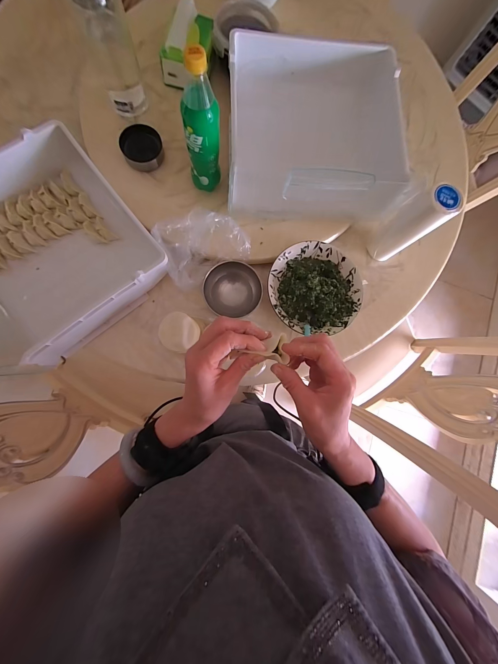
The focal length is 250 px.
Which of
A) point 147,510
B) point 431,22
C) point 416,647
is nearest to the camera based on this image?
point 416,647

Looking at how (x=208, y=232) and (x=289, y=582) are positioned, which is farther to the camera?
(x=208, y=232)

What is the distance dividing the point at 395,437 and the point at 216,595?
1.999 ft

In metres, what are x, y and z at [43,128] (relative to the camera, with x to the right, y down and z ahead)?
(-0.388, -0.385, 0.482)

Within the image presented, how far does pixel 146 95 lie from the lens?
1.899ft

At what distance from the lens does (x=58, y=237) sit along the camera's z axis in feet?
1.800

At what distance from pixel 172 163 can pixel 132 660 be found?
2.345ft

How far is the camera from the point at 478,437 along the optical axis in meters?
0.550

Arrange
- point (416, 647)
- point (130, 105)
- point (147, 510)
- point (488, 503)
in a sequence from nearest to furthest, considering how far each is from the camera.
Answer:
point (416, 647) < point (147, 510) < point (488, 503) < point (130, 105)

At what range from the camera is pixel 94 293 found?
0.546 metres

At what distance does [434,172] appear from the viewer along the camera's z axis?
668 mm

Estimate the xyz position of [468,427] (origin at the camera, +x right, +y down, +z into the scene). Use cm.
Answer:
(49.6, 21.6, 57.4)

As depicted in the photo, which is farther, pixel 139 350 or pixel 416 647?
pixel 139 350

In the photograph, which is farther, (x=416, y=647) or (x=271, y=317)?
(x=271, y=317)

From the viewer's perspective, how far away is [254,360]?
266 millimetres

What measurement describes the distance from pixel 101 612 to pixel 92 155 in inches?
28.38

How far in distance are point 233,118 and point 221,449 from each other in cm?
56.8

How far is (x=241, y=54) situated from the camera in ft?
1.761

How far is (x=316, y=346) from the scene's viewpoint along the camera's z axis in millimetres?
260

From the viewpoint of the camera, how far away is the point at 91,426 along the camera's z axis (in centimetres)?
67.5

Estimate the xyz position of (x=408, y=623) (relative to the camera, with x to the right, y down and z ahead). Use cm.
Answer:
(10.7, 19.5, 17.1)

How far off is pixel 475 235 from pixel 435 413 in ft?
4.547

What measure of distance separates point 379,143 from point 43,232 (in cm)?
75.1
